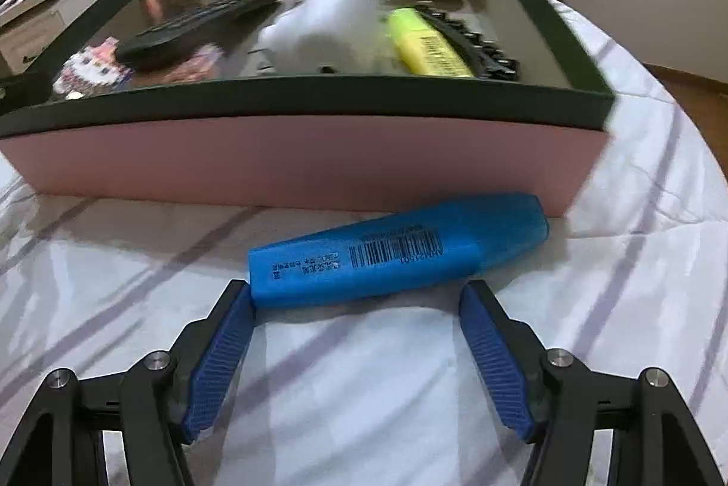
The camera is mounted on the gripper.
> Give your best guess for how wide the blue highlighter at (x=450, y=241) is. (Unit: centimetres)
2.4cm.
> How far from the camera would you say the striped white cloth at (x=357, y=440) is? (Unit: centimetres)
8.9cm.
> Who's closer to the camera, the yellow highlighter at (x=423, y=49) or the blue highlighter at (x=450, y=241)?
The blue highlighter.
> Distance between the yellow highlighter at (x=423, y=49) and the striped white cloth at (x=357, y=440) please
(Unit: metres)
0.171m.
